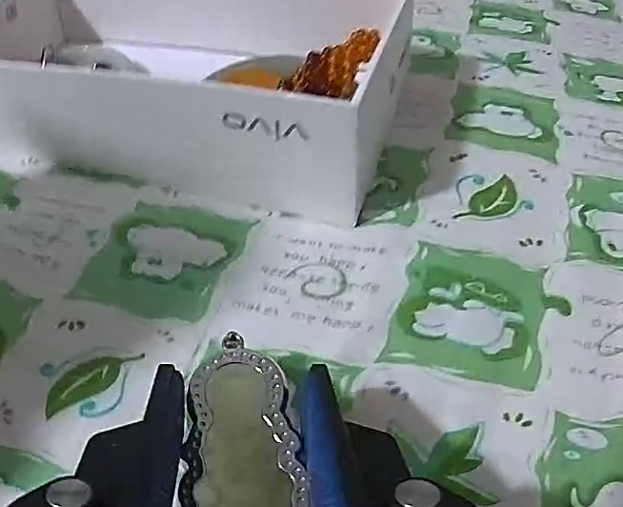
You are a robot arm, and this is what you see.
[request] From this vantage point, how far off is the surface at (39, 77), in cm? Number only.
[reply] 18.0
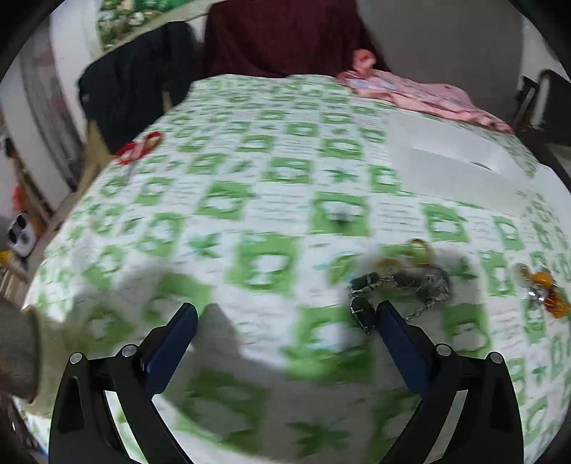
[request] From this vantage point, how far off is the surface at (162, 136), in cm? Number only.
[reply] 29.0
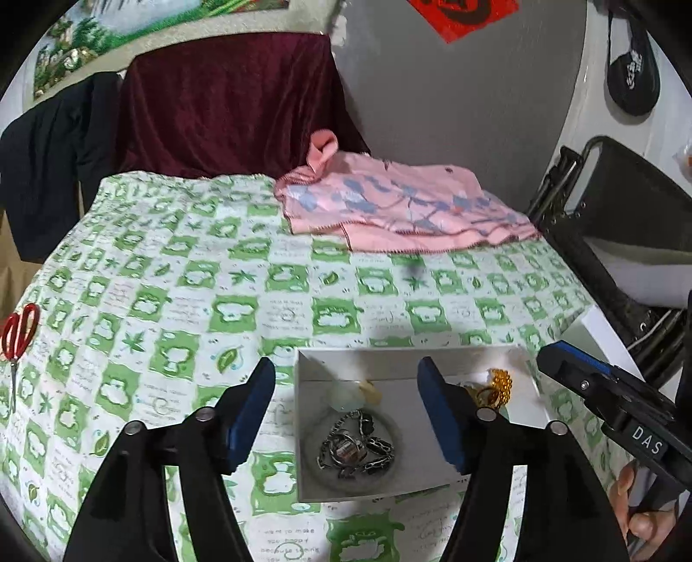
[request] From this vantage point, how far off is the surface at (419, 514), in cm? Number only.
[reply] 12.9
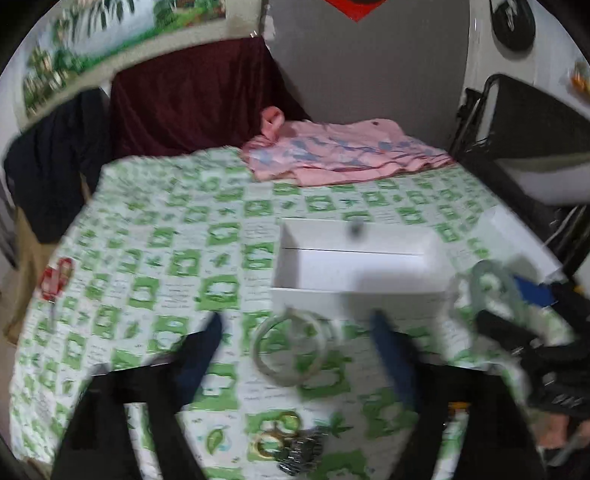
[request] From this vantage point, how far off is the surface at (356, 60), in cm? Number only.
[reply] 57.3
